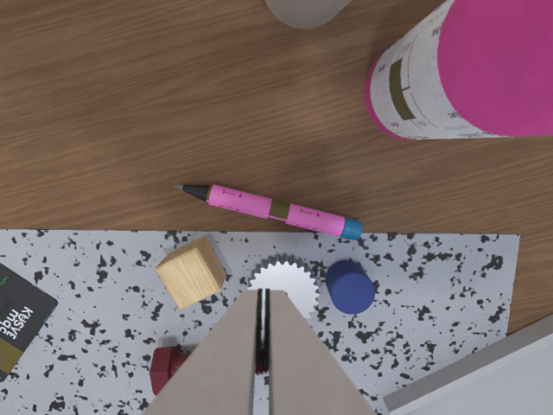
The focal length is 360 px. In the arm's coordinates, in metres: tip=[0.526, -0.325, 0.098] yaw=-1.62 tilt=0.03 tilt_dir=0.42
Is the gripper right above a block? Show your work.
Block: pixel (192, 272)
Going straight down, the gripper lands at: (268, 225)
Error right in the picture ≈ -0.049 m
Error up in the picture ≈ -0.024 m
Picture right, in the arm's axes = (cos(yaw), sin(yaw)) = (cos(-1.62), sin(-1.62)) = (-0.049, -0.999)
Picture up, in the arm's axes = (-sin(yaw), cos(yaw)) = (0.999, -0.049)
Move = error right × picture right + error up × picture up = -0.049 × (-0.049, -0.999) + (-0.024) × (0.999, -0.049) = (-0.022, 0.050) m
Target = tip + move = (0.526, -0.325) + (-0.022, 0.050) = (0.504, -0.275) m
Length of the move = √((-0.022)² + 0.050²) = 0.055 m
Lined up (within 0.02 m)? 0.055 ≥ 0.02, so no
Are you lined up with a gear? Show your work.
Gear: pixel (288, 281)
Going straight down, the gripper lands at: (268, 225)
Error right in the picture ≈ 0.015 m
Error up in the picture ≈ -0.034 m
Picture right, in the arm's axes = (cos(yaw), sin(yaw)) = (cos(-1.62), sin(-1.62)) = (-0.049, -0.999)
Picture up, in the arm's axes = (-sin(yaw), cos(yaw)) = (0.999, -0.049)
Move = error right × picture right + error up × picture up = 0.015 × (-0.049, -0.999) + (-0.034) × (0.999, -0.049) = (-0.035, -0.013) m
Target = tip + move = (0.526, -0.325) + (-0.035, -0.013) = (0.491, -0.338) m
Length of the move = √((-0.035)² + (-0.013)²) = 0.037 m
Lined up (within 0.02 m)? 0.037 ≥ 0.02, so no
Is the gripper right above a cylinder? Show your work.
Cylinder: pixel (349, 287)
Going straight down, the gripper lands at: (268, 225)
Error right in the picture ≈ 0.056 m
Error up in the picture ≈ -0.034 m
Picture right, in the arm's axes = (cos(yaw), sin(yaw)) = (cos(-1.62), sin(-1.62)) = (-0.049, -0.999)
Picture up, in the arm's axes = (-sin(yaw), cos(yaw)) = (0.999, -0.049)
Move = error right × picture right + error up × picture up = 0.056 × (-0.049, -0.999) + (-0.034) × (0.999, -0.049) = (-0.037, -0.054) m
Target = tip + move = (0.526, -0.325) + (-0.037, -0.054) = (0.489, -0.379) m
Length of the move = √((-0.037)² + (-0.054)²) = 0.065 m
Lined up (within 0.02 m)? 0.065 ≥ 0.02, so no
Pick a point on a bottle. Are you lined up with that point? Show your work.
Bottle: pixel (468, 73)
Going straight down, the gripper lands at: (268, 225)
Error right in the picture ≈ 0.068 m
Error up in the picture ≈ 0.085 m
Picture right, in the arm's axes = (cos(yaw), sin(yaw)) = (cos(-1.62), sin(-1.62)) = (-0.049, -0.999)
Picture up, in the arm's axes = (-sin(yaw), cos(yaw)) = (0.999, -0.049)
Move = error right × picture right + error up × picture up = 0.068 × (-0.049, -0.999) + 0.085 × (0.999, -0.049) = (0.082, -0.072) m
Target = tip + move = (0.526, -0.325) + (0.082, -0.072) = (0.608, -0.397) m
Length of the move = √(0.082² + (-0.072)²) = 0.109 m
Lined up (within 0.02 m)? 0.109 ≥ 0.02, so no
